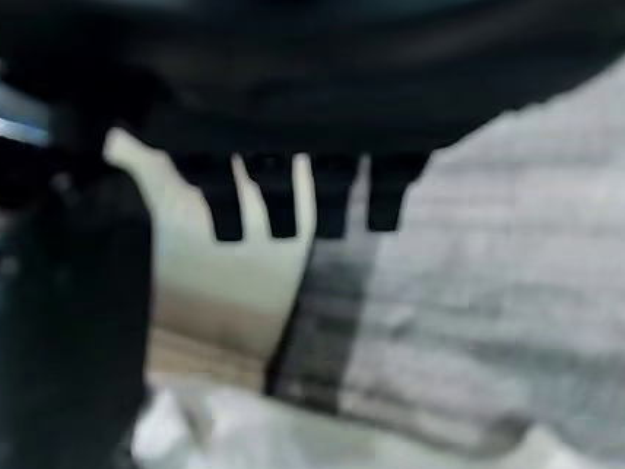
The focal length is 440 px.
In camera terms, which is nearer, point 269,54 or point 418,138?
point 269,54

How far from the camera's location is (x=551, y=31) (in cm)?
5.5

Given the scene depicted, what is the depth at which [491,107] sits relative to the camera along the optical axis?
0.069 m

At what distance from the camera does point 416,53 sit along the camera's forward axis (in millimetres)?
56

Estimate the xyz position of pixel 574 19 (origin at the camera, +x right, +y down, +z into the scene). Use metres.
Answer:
(0.033, -0.027, 0.054)

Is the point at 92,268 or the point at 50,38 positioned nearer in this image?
the point at 50,38

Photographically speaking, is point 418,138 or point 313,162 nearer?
point 418,138

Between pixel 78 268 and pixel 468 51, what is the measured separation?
0.244 ft

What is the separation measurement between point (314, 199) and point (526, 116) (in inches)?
15.43

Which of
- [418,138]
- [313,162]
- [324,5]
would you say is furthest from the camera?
[313,162]

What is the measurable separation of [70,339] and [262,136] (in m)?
0.055

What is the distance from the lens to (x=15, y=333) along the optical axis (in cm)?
7.7

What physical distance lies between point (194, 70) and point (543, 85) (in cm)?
5.0

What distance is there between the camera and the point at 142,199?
92 mm

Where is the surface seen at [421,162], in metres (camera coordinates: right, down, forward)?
(0.026, -0.017, 0.105)

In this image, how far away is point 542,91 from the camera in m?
0.066

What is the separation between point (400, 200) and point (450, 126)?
4.9 cm

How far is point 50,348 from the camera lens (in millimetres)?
84

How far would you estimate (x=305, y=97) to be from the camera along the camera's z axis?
2.55 inches

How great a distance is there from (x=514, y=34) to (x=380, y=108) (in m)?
0.021

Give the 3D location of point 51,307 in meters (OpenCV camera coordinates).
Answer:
(-0.047, 0.013, 0.081)

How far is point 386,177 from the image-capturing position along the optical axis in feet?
0.363

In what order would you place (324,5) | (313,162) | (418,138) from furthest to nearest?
(313,162), (418,138), (324,5)
